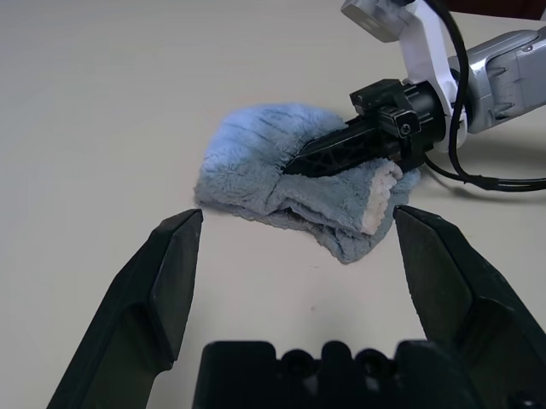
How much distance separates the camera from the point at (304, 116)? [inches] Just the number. 10.8
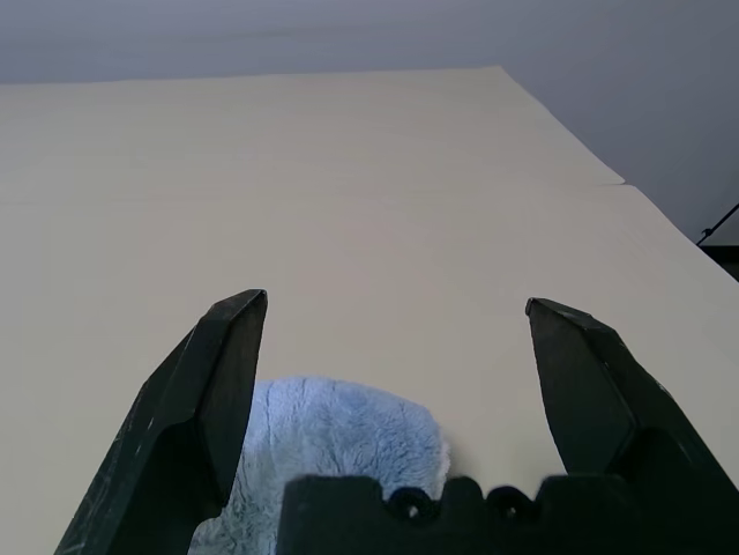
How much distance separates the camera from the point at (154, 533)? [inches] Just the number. 2.6
